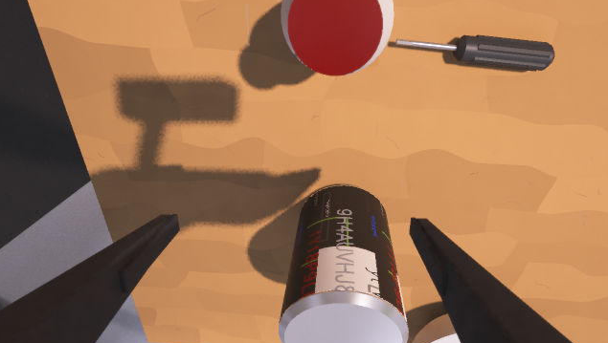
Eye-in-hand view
Q1. Which is farther away in this picture, the bottle at [337, 13] or the screwdriver at [495, 52]? Use a full sentence.
A1. Ranking the bottle at [337, 13] and the screwdriver at [495, 52] by depth, the farther comes out as the screwdriver.

Q2. Which has more distance from the camera: the can at [343, 286] or the point at [33, 160]? Use a full sentence.
A2. Between the point at [33, 160] and the can at [343, 286], the greater distance from the camera belongs to the point at [33, 160].

Q3. Checking: how far is the point at [431, 342] from my camera right now? Tell me briefly.
A3. The depth at the point at [431, 342] is 0.28m.

Q4. Check whether the distance from the camera to the point at [372, 104] is below 0.36m. Yes or no?
A4. Yes

Q5. Relative to the camera, is the point at [606, 164] farther off than the point at [43, 156]? Yes or no?
A5. No

Q6. Compute the norm of the vector from the bottle at [337, 13] to the can at [343, 286]. Use a full sentence.
A6. The vector from the bottle at [337, 13] to the can at [343, 286] has a length of 0.13m.

